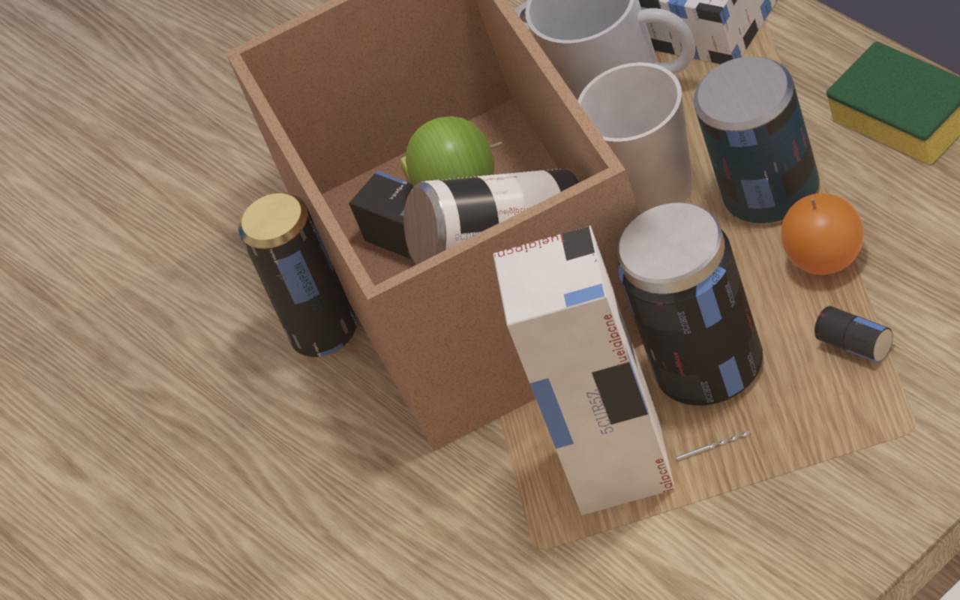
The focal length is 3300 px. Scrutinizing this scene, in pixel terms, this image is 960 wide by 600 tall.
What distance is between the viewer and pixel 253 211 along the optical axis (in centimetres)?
240.7

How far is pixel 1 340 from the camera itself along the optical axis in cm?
258.1

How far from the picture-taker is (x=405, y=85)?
255.2 centimetres

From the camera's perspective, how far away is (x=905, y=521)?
223.9 cm

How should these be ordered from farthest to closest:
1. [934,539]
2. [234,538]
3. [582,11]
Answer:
[582,11]
[234,538]
[934,539]

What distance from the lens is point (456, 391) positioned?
2.360 m

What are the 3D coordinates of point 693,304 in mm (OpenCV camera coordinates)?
(146, 3, 2265)

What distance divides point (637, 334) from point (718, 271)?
0.478 ft

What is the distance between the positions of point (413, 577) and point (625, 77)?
41.9 cm

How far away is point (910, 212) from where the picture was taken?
242.1cm

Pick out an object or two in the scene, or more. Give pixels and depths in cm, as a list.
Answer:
- can [756,138]: 237.7 cm

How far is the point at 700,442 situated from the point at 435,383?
193mm

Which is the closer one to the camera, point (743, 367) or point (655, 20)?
point (743, 367)

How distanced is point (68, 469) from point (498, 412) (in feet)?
1.099

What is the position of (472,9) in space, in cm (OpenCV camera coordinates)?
(-0.5, -22.3, 253.0)

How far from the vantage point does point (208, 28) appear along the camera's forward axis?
9.059ft

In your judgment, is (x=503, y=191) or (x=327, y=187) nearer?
(x=503, y=191)

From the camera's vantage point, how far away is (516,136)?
8.451 ft
